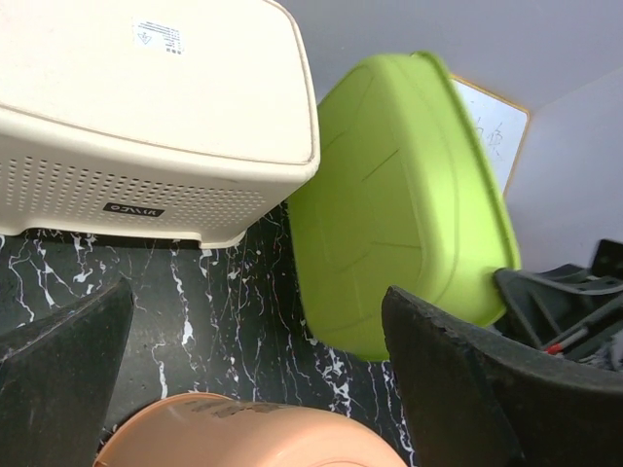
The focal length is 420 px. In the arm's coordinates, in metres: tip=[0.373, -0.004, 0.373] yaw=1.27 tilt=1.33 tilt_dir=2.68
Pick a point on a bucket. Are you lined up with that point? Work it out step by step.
Bucket: at (200, 428)
Going straight down, the gripper lands at: (72, 372)
Offset right in the image ≈ 0.072 m
Offset up in the image ≈ -0.049 m
Image right, in the arm's axes = (cos(yaw), sin(yaw)) = (cos(1.27), sin(1.27)) = (0.296, 0.955)
Image up, in the arm's axes = (-sin(yaw), cos(yaw)) = (-0.955, 0.296)
Move = offset right · image right + offset up · image up = 0.072 · (0.296, 0.955) + (-0.049) · (-0.955, 0.296) = (0.068, 0.054) m
New position = tip + move = (0.373, -0.004) + (0.068, 0.054) = (0.441, 0.050) m
Distance to move = √(0.068² + 0.054²) = 0.087 m
Lined up (within 0.02 m)? 0.087 ≥ 0.02, so no
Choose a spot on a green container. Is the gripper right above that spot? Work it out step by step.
Green container: at (400, 223)
Going straight down, the gripper lands at: (72, 372)
Offset right in the image ≈ 0.227 m
Offset up in the image ≈ 0.128 m
Image right, in the arm's axes = (cos(yaw), sin(yaw)) = (cos(1.27), sin(1.27)) = (0.296, 0.955)
Image up, in the arm's axes = (-sin(yaw), cos(yaw)) = (-0.955, 0.296)
Move = offset right · image right + offset up · image up = 0.227 · (0.296, 0.955) + 0.128 · (-0.955, 0.296) = (-0.055, 0.255) m
New position = tip + move = (0.373, -0.004) + (-0.055, 0.255) = (0.318, 0.251) m
Distance to move = √((-0.055)² + 0.255²) = 0.261 m
Lined up (within 0.02 m)? 0.261 ≥ 0.02, so no
